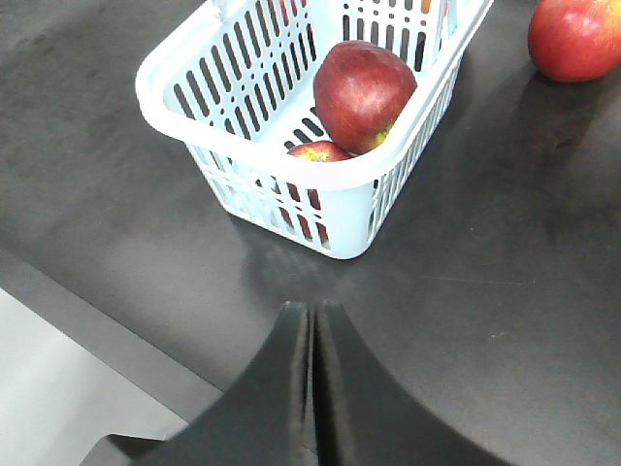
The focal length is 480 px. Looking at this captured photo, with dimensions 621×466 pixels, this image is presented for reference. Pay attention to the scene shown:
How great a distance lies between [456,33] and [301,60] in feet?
0.631

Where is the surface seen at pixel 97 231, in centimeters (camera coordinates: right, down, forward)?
(-19.3, 0.9, 44.5)

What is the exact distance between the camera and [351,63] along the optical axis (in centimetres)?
33.2

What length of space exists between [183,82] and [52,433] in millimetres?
1001

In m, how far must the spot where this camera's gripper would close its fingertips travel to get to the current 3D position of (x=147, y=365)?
0.217

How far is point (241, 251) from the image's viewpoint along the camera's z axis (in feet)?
1.382

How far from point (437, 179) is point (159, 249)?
25.7cm

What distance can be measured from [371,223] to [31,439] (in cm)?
105.0

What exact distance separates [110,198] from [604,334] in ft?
1.418

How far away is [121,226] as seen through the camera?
446mm

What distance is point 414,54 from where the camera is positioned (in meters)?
0.464

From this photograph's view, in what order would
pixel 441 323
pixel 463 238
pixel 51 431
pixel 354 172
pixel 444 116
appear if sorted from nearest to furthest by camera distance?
1. pixel 354 172
2. pixel 441 323
3. pixel 463 238
4. pixel 444 116
5. pixel 51 431

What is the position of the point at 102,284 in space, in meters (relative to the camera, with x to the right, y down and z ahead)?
(-0.174, 0.054, 0.411)

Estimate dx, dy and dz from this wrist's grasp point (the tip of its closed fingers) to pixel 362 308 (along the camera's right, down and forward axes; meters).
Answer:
(0.042, 0.039, 0.262)

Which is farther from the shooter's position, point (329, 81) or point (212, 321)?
point (212, 321)

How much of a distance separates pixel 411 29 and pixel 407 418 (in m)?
0.434

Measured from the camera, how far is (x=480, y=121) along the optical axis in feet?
1.570

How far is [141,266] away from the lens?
0.419 metres

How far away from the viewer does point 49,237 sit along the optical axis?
0.446 meters

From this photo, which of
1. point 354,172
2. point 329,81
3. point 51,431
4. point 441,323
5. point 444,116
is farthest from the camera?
point 51,431

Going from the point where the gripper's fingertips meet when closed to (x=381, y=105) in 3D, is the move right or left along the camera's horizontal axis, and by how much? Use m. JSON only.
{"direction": "right", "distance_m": 0.048}

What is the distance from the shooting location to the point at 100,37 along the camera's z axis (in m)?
0.642

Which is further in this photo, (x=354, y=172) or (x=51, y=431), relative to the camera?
(x=51, y=431)

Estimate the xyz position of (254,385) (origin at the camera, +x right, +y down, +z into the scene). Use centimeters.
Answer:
(-0.9, 2.7, 8.0)

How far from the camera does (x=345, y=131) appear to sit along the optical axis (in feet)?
1.114

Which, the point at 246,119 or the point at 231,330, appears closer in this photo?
the point at 231,330

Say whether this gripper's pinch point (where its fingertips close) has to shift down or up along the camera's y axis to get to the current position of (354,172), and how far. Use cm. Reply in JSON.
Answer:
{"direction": "up", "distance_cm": 5.7}
